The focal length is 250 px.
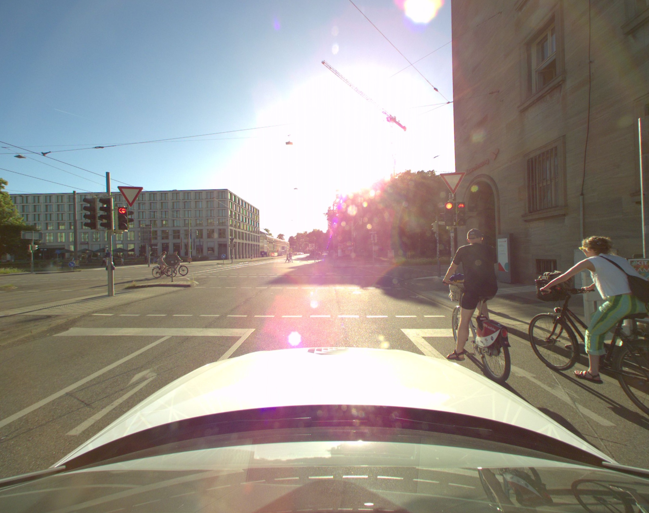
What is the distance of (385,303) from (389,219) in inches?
1397

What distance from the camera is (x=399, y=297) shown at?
8816mm

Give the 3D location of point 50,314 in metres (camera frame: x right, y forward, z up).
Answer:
(-7.02, 6.49, -1.47)

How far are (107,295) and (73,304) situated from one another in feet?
5.58

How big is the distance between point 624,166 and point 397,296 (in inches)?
262

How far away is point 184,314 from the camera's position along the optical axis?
21.6 ft

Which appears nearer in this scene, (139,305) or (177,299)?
(139,305)

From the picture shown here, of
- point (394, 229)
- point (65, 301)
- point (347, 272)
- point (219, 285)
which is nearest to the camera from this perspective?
point (65, 301)

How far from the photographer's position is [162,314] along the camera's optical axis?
6620mm

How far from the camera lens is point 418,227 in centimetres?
4327

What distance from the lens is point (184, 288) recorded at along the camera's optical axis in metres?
11.0

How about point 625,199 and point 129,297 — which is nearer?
point 625,199

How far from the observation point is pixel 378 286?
1184 centimetres

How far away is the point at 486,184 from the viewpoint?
12.7 metres

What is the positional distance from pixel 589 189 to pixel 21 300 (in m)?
18.9

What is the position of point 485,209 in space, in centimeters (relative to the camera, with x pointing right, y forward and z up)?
(875, 1367, 253)

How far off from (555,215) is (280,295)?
955 centimetres

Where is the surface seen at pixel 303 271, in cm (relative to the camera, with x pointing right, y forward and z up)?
(-170, 2059, -119)

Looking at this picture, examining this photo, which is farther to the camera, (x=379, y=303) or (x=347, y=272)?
(x=347, y=272)

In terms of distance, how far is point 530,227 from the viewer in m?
9.25

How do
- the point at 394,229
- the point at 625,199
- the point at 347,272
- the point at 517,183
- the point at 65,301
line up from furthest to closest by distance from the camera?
the point at 394,229 > the point at 347,272 > the point at 517,183 > the point at 65,301 > the point at 625,199

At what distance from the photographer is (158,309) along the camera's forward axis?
7.14 meters

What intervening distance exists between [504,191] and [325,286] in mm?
8619
